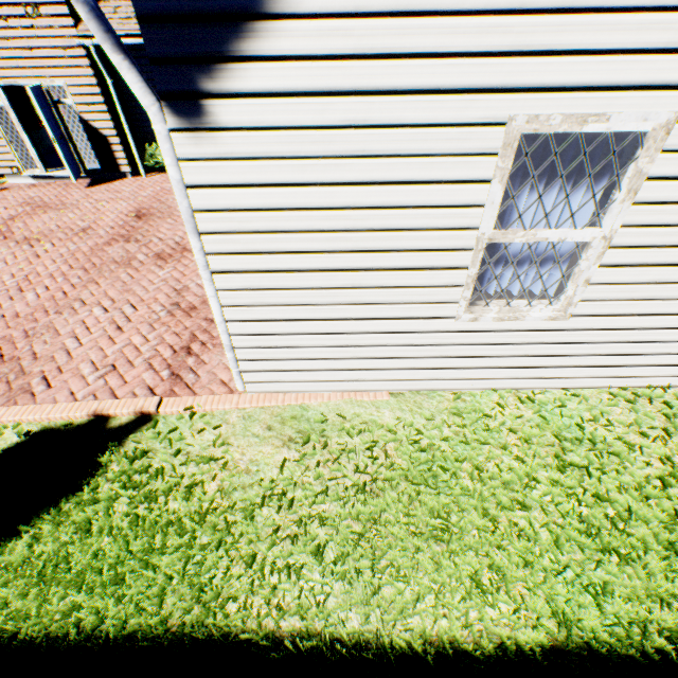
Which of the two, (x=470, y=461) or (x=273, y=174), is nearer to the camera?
(x=273, y=174)

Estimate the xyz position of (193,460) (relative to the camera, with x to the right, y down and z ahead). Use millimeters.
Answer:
(-1348, 1122, 3137)

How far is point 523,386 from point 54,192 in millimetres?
12880

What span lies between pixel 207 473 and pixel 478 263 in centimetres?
297

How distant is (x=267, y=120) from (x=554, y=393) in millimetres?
3765

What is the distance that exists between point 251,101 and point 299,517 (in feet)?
9.36

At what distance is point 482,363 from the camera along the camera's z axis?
3473 mm

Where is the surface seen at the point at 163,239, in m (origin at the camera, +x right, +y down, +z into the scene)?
(-3.67, -2.07, 7.09)

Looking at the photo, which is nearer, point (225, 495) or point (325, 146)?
point (325, 146)

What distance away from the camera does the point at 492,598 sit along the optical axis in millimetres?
2170

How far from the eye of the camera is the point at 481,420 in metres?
3.44

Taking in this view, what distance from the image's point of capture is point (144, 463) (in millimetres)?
3094

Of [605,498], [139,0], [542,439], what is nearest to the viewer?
[139,0]

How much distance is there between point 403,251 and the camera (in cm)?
265

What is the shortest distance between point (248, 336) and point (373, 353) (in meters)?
1.22

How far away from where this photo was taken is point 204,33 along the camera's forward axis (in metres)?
1.81

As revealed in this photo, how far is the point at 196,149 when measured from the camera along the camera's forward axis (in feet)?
7.14

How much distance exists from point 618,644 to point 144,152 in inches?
544

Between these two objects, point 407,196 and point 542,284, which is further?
point 542,284

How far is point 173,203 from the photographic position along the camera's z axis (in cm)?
873

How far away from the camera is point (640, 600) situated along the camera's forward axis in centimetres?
219

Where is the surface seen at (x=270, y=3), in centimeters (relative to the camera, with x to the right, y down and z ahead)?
(-35, -172, 174)

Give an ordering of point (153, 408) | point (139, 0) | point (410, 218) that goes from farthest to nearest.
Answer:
point (153, 408)
point (410, 218)
point (139, 0)
